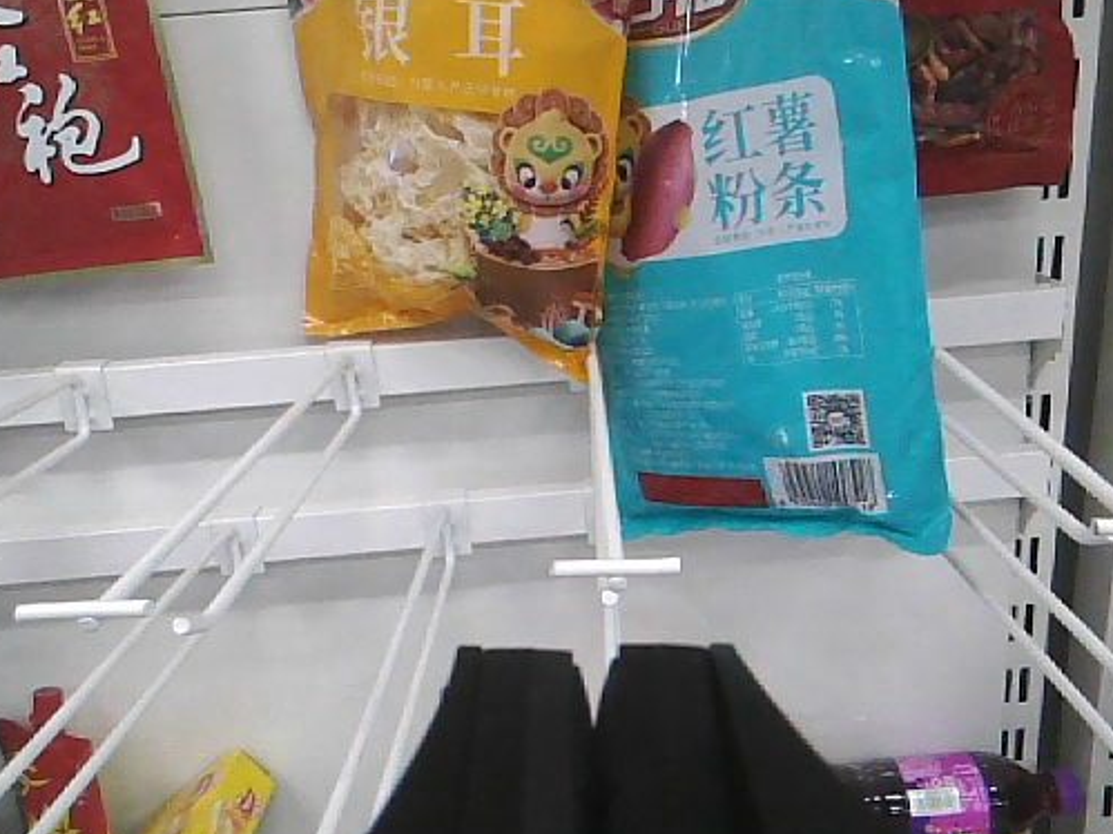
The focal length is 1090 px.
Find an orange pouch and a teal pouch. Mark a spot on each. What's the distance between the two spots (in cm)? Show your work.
Orange pouch: pixel (462, 137), depth: about 52.3 cm
Teal pouch: pixel (770, 248), depth: about 51.4 cm
Offset across the image: about 15.6 cm
Depth offset = 52.3 - 51.4 = 0.9 cm
Distance = sqrt(offset across the image^2 + depth offset^2) = sqrt(15.6^2 + 0.9^2) = 15.6 cm
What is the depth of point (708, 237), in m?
0.518
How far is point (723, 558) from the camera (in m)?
0.704
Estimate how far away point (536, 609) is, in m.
0.706
